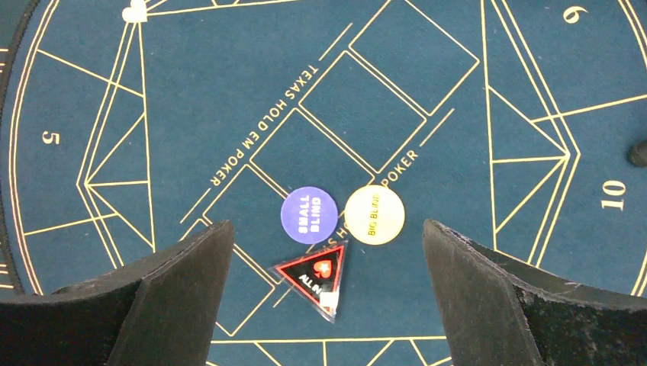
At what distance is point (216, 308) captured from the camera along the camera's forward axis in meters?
0.129

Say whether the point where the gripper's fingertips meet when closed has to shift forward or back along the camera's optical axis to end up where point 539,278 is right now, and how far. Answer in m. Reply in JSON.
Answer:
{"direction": "back", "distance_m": 0.066}

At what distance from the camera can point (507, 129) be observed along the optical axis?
0.264m

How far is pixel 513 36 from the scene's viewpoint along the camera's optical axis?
26.2cm

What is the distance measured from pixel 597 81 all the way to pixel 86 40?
431 millimetres

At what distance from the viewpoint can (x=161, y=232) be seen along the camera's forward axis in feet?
0.949

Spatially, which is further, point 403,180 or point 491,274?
point 403,180

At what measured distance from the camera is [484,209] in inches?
10.50

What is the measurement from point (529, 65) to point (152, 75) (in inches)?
12.41

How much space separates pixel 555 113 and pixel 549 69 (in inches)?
1.40

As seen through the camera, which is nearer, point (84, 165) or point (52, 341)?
point (52, 341)

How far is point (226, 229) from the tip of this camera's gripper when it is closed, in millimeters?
43

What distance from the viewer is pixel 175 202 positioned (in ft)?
0.943

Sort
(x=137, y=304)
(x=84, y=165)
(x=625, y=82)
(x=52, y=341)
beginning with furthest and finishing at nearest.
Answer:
(x=84, y=165) > (x=625, y=82) > (x=137, y=304) > (x=52, y=341)

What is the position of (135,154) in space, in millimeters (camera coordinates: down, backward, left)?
(-29, -290, 171)

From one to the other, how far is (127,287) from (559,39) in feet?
1.067

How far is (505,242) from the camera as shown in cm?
26.6

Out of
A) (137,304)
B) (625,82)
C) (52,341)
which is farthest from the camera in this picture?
(625,82)

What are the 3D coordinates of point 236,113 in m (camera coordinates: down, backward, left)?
(-0.063, -0.282, 0.080)

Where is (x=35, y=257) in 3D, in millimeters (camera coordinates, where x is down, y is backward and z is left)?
(64, -299, 269)

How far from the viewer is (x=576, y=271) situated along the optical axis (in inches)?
10.31

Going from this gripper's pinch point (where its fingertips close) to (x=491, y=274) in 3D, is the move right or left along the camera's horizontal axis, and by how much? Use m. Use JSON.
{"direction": "right", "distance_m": 0.044}

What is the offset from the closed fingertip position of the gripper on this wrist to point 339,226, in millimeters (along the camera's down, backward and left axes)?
(6, -129, -10)

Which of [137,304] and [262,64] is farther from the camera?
[262,64]

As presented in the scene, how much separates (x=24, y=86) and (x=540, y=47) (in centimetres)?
44.6

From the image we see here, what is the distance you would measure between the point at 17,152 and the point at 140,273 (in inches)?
12.61

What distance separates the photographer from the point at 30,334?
0.168 feet
